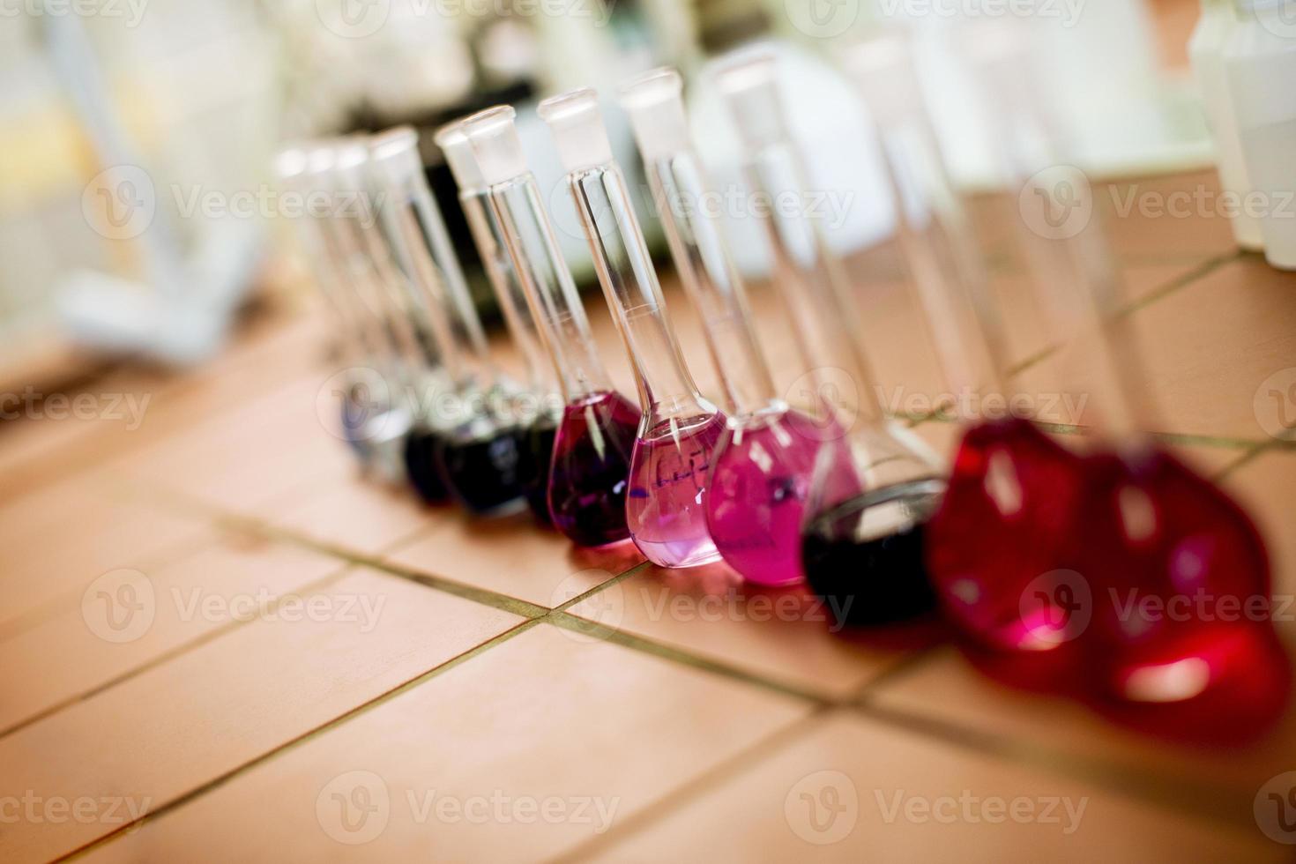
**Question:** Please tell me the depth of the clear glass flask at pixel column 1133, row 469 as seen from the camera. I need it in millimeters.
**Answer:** 429 mm.

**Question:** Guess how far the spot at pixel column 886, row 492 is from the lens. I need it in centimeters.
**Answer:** 49.8 cm.

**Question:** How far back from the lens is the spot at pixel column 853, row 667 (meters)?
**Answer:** 0.490 m.

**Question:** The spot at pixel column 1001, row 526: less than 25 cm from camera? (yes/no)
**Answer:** No.

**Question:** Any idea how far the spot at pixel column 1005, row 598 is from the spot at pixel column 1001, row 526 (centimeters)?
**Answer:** 1.7 cm.

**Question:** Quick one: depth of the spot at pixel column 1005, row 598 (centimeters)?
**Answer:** 45.9 cm.

